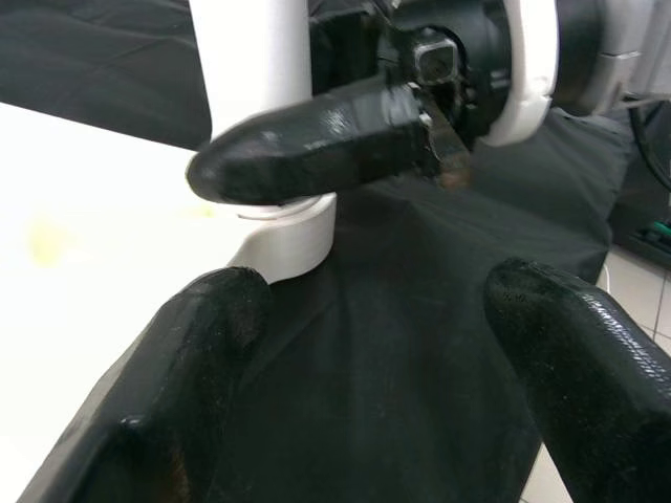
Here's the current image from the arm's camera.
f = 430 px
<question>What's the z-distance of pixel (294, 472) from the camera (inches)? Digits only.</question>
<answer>5.9</answer>
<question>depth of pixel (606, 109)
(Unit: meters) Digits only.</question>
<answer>0.134</answer>
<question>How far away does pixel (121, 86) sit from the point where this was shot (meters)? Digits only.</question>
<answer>0.282</answer>
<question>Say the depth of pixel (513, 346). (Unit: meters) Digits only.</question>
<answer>0.088</answer>
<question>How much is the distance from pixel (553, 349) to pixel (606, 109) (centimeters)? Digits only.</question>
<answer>9.9</answer>
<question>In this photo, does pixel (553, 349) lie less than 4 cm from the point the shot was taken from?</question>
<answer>no</answer>
